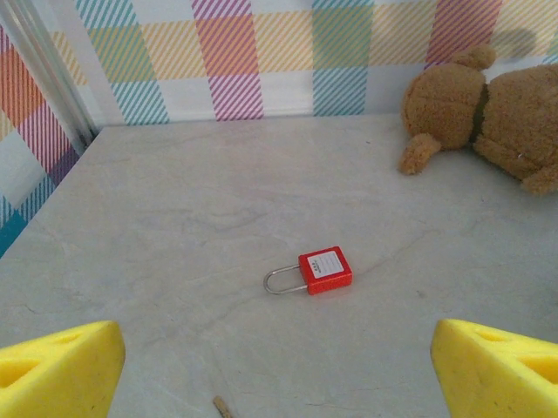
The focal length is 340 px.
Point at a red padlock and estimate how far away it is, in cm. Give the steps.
Location: (326, 272)
Endpoints: (264, 286), (347, 264)
Apparent span = √((347 - 264)² + (286 - 264)²) = 86 px
True span ≈ 8.7 cm
Depth = focal length × true span / apparent span = 340 × 8.7 / 86 = 34.4 cm
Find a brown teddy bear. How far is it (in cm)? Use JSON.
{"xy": [506, 117], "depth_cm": 40.0}
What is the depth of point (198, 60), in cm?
54.9
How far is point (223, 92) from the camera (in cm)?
58.4
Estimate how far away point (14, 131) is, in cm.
50.3
